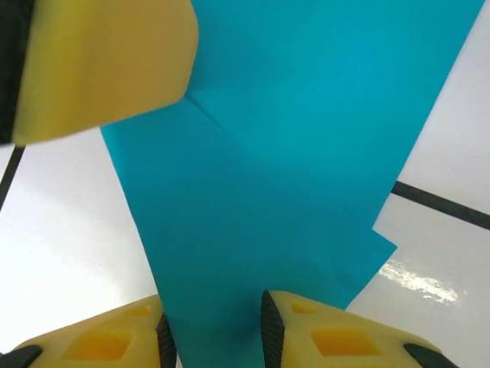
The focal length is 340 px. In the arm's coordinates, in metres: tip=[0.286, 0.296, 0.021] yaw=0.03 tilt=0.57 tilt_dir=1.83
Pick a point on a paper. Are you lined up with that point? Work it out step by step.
Paper: at (282, 146)
Spot straight below the gripper: (222, 305)
Error right in the image ≈ 0.018 m
Error up in the image ≈ 0.045 m
Image right, in the arm's axes = (cos(yaw), sin(yaw)) = (cos(0.03), sin(0.03)) = (1.000, 0.030)
Image up, in the arm's axes = (-sin(yaw), cos(yaw)) = (-0.030, 1.000)
Move = error right × image right + error up × image up = 0.018 × (1.000, 0.030) + 0.045 × (-0.030, 1.000) = (0.017, 0.046) m
Target = tip + move = (0.286, 0.296) + (0.017, 0.046) = (0.303, 0.342) m
Distance to move = √(0.017² + 0.046²) = 0.049 m
Lined up (within 0.02 m)? 0.049 ≥ 0.02, so no
